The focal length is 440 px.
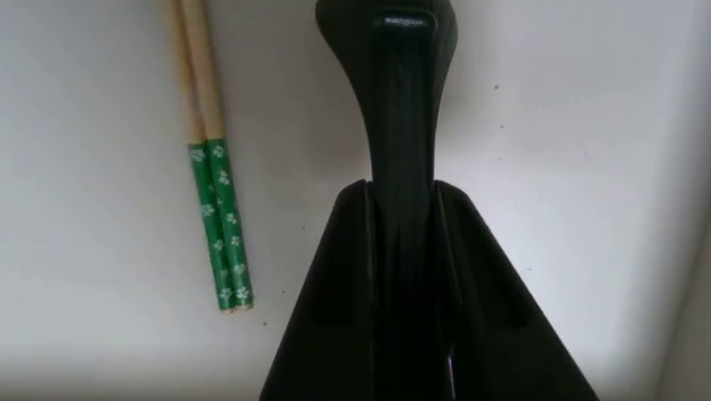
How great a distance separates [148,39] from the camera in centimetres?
16.4

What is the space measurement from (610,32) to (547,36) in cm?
2.5

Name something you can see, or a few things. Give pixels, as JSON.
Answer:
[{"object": "black utensil", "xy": [392, 73]}]

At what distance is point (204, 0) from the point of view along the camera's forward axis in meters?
0.16

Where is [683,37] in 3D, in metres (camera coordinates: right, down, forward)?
(0.129, -0.064, 0.166)

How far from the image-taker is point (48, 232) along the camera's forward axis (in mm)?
186

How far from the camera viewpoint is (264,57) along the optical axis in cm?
16.7

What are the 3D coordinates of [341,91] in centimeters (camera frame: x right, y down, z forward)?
(-0.5, -4.3, 17.2)

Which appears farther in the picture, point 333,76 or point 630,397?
point 630,397

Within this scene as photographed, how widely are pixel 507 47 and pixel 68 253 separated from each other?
0.20 meters

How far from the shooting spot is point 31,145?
0.17 meters

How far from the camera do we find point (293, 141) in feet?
0.58

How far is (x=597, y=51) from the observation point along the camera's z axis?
168mm

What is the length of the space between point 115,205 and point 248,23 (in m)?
0.09

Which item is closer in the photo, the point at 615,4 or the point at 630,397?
the point at 615,4

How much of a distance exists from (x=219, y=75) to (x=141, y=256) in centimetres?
8.6

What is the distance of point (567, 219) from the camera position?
0.632 ft
